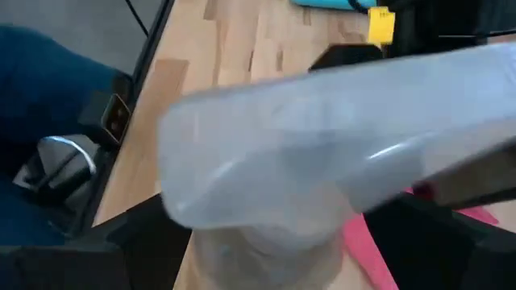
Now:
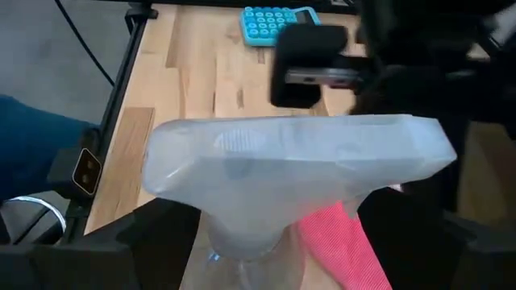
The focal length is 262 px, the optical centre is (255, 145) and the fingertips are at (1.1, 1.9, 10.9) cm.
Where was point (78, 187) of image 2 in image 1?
[107, 133]
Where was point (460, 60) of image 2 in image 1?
out of view
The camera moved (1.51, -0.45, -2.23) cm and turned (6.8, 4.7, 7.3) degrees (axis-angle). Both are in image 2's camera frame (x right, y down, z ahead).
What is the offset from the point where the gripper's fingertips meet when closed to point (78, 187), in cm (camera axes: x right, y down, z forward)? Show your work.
In image 1: (107, 133)
Lens distortion: small
Corrected for the turn = (107, 133) rotated by (-6.8, -4.7, -7.3) degrees = (78, 186)
Parallax in y = 186 - 187 = -1 px, too small to triangulate
Depth ≈ 28.2 cm
Right of the camera ≈ -19.3 cm
Down from the camera ≈ 4.5 cm
From the fingertips = (right, down, depth) - fingertips = (-19.3, 4.5, 28.2) - (1.1, 1.9, 10.9) = (-20.4, 2.6, 17.3) cm
Between the fingers? no
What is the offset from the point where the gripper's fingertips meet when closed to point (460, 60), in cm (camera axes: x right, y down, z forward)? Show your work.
In image 1: out of view, so can't triangulate
Depth ≈ 14.2 cm
Right of the camera ≈ 11.3 cm
Down from the camera ≈ -4.7 cm
From the fingertips = (right, down, depth) - fingertips = (11.3, -4.7, 14.2) - (1.1, 1.9, 10.9) = (10.2, -6.6, 3.3) cm
Between the fingers? no
